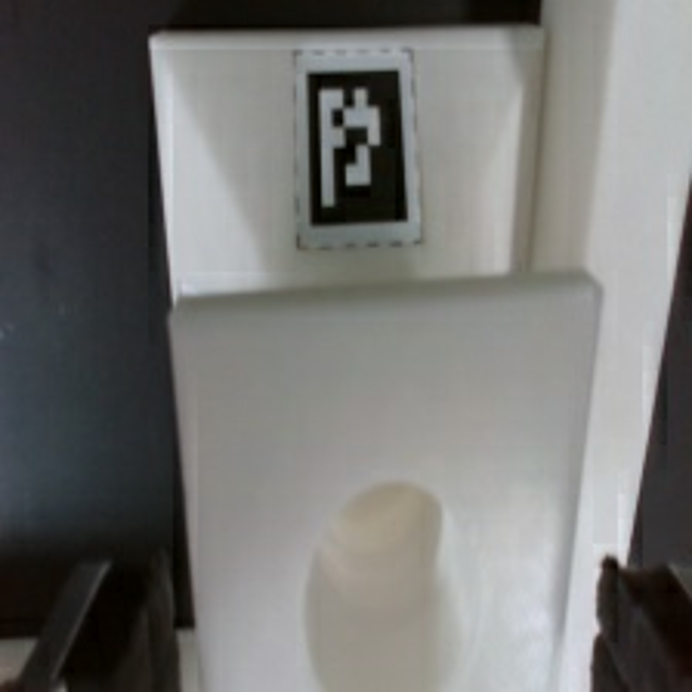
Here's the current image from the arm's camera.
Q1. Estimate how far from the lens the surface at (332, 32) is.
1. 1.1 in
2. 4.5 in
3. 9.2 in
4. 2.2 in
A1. 2.

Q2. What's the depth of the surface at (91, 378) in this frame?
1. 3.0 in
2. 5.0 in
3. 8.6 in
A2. 2.

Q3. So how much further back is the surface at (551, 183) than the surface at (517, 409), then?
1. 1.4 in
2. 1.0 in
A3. 1.

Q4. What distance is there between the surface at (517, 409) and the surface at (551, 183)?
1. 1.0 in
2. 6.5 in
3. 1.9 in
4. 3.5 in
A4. 3.

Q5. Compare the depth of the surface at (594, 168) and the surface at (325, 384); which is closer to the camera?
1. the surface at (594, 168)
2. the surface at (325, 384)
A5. 2.

